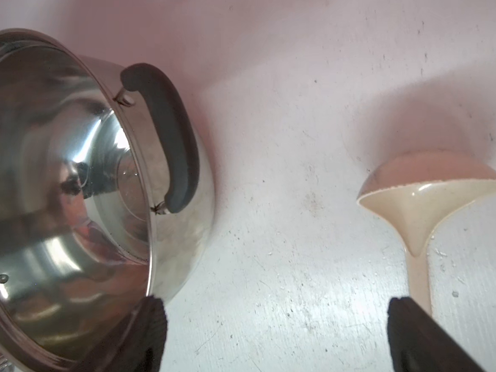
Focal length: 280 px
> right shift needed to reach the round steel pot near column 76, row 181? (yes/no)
No.
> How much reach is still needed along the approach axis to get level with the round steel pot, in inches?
9.3 inches.
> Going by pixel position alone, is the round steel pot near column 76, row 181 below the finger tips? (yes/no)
No.
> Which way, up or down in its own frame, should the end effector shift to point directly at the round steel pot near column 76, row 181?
Down.
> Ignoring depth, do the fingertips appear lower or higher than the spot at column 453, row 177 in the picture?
Lower.
